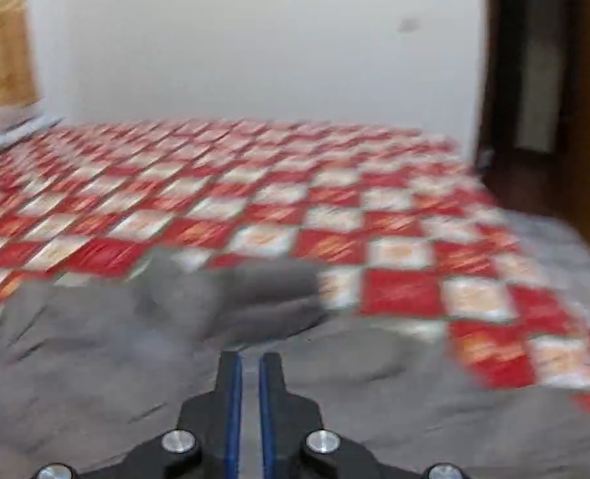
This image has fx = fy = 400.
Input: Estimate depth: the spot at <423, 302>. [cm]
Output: approximately 44.5 cm
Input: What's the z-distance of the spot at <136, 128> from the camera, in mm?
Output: approximately 1332 mm
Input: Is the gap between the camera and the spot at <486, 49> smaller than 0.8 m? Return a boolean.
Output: false
